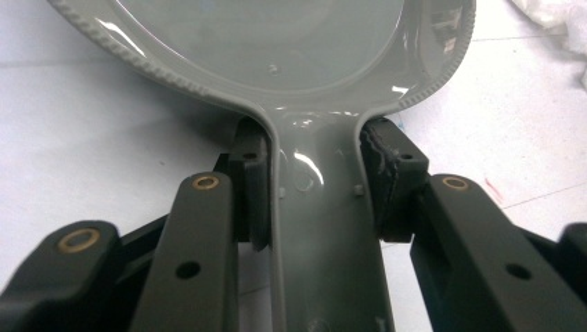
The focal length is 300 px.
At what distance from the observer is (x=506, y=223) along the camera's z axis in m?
0.07

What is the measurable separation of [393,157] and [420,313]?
0.251ft

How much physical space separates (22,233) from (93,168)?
0.088 feet

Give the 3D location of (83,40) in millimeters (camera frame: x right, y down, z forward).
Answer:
(-78, -47, 110)

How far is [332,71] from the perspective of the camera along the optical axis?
0.12m

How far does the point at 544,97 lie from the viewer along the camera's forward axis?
17.1cm

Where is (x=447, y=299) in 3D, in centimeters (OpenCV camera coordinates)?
(3.3, 2.9, 6.4)

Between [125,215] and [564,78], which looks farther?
[564,78]

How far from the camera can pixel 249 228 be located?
0.08m

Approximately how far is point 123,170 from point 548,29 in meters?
0.25

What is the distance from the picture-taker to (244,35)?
0.12m

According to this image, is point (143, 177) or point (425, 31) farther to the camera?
point (425, 31)

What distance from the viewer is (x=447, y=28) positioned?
0.14 m

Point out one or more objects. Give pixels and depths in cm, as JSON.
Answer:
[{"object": "pan", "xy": [277, 42], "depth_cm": 12.3}]

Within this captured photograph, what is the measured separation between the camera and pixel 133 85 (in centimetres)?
11.2

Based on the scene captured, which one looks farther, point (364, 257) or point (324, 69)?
point (324, 69)

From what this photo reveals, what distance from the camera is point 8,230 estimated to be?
0.09 metres
